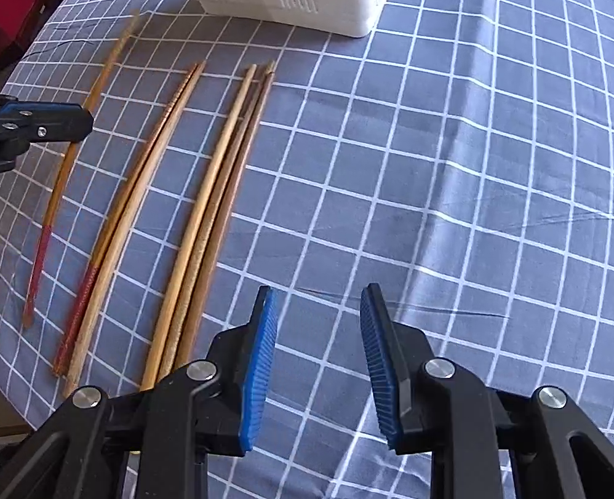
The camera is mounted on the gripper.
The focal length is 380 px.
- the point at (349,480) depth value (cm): 15.5
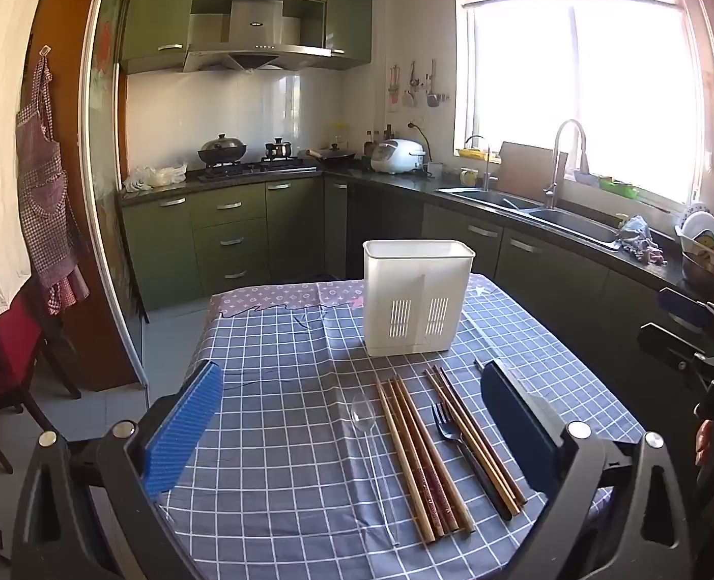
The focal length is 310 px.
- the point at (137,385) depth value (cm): 116.8
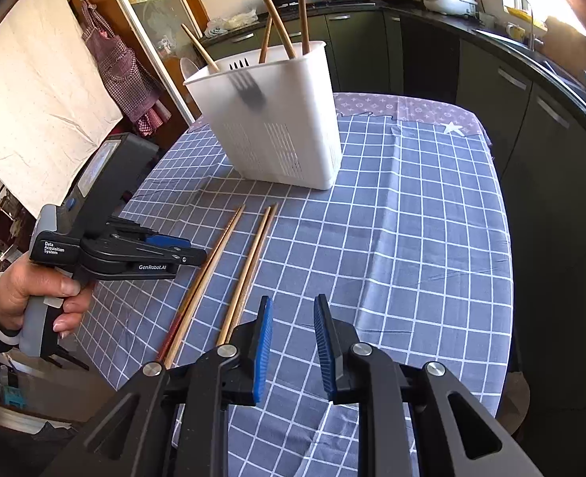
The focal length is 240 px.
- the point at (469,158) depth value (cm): 24.8
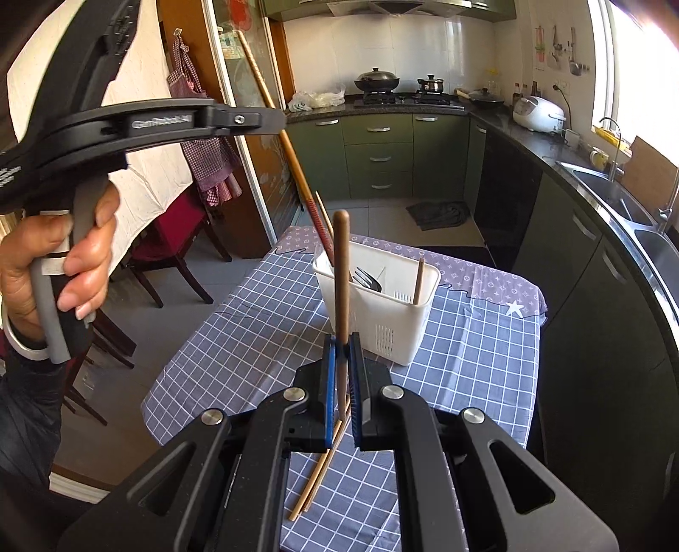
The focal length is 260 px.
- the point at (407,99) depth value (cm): 145.4
